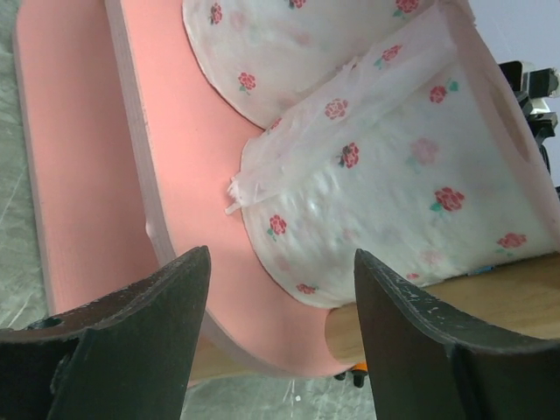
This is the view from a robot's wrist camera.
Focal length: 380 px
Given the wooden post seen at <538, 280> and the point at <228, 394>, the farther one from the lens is the point at <228, 394>.
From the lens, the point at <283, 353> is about 0.174 meters away.
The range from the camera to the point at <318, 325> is 0.196 meters.
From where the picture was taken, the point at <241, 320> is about 0.165 meters away.
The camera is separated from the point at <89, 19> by 0.373 meters.
